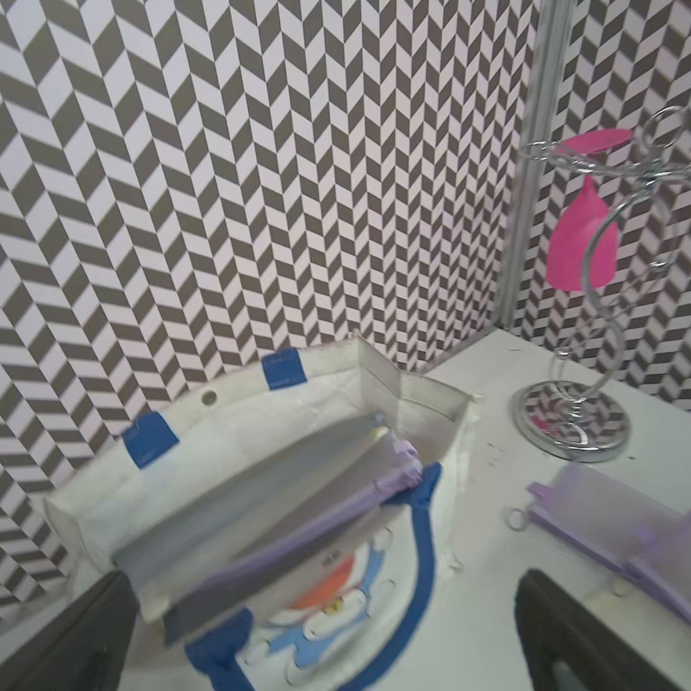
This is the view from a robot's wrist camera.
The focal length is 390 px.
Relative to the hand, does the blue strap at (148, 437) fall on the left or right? left
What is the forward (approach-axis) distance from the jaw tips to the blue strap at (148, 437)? 226 mm
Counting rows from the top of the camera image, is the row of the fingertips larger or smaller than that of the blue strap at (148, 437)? larger
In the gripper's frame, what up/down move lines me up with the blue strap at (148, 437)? down 136 mm
